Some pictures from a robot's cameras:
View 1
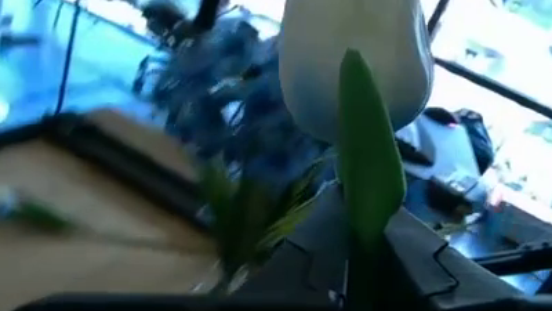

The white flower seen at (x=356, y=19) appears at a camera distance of 11 cm.
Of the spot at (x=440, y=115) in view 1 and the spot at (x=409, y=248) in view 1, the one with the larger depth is the spot at (x=440, y=115) in view 1.
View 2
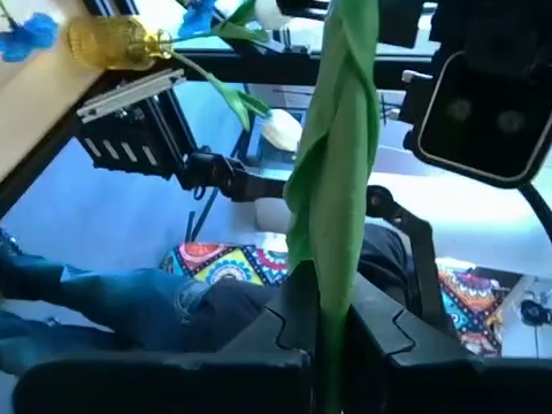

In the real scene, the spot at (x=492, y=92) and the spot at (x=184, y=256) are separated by 199 cm, point to point.
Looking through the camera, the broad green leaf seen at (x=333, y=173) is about 9 cm away.
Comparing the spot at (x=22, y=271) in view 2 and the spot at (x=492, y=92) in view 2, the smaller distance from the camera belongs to the spot at (x=492, y=92) in view 2.
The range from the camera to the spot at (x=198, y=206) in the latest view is 237 cm.
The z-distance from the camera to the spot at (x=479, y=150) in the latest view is 17 cm.
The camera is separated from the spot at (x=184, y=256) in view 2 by 203 cm.
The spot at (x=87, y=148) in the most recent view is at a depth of 70 cm.
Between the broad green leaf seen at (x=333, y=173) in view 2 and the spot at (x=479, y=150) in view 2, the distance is 11 cm.
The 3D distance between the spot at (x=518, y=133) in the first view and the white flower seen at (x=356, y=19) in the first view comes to 375 cm.
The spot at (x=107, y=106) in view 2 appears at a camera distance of 52 cm.
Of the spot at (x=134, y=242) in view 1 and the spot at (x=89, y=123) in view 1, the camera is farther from the spot at (x=89, y=123) in view 1.
